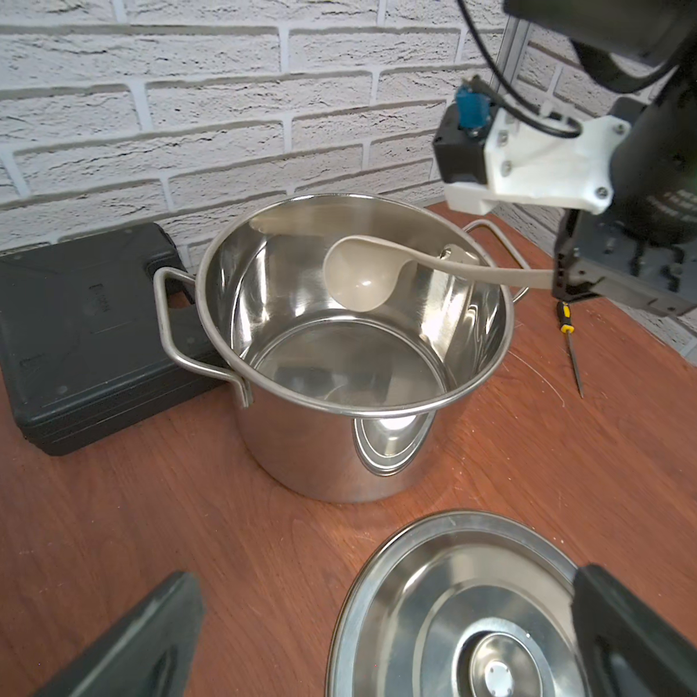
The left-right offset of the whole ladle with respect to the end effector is 1.1 in left.
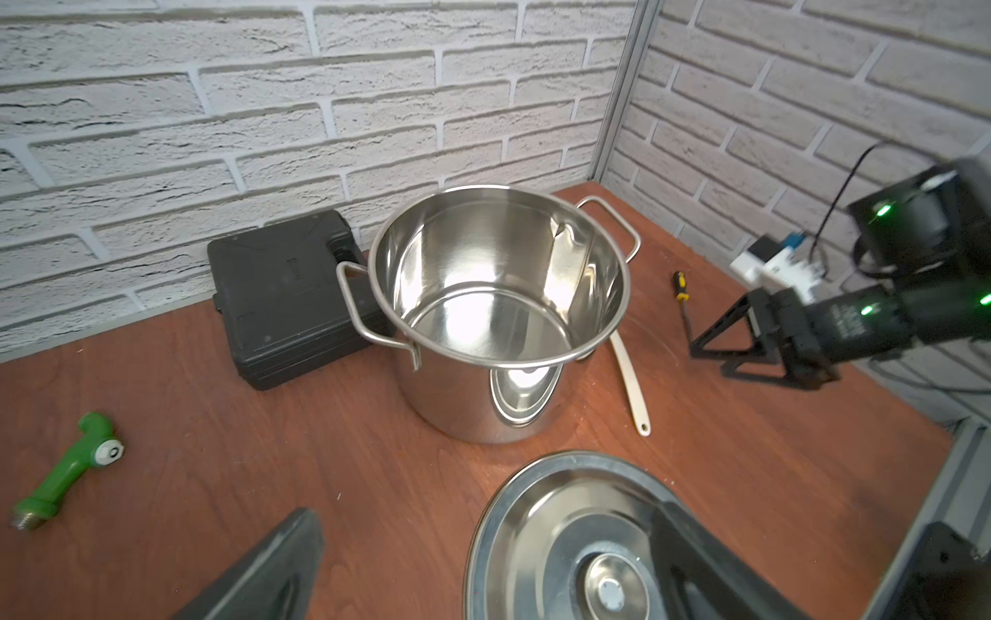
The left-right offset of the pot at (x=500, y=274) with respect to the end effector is 0.8 in right.
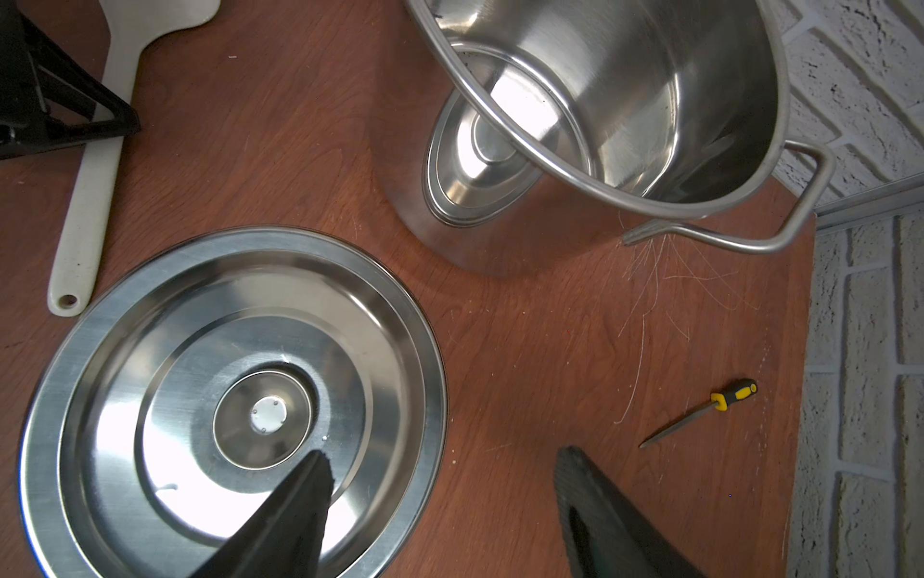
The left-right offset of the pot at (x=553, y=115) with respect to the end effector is 4.4 in right.
